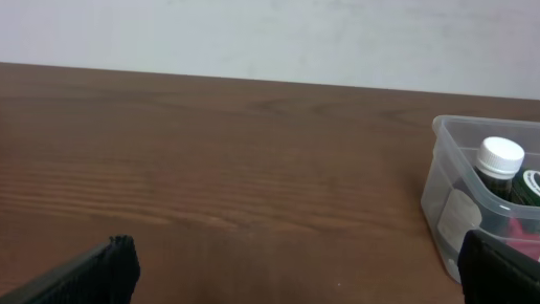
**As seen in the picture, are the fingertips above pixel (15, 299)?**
Yes.

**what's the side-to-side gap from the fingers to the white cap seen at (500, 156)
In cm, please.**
For the white cap seen at (500, 156): 15.6 cm to the right.

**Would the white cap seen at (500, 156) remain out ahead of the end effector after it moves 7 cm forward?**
Yes

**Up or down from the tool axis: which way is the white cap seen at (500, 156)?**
To aim directly at the white cap seen at (500, 156), the end effector must shift, in its own frame, down.

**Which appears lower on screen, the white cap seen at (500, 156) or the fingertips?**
In the frame, the fingertips appear lower than the white cap seen at (500, 156).

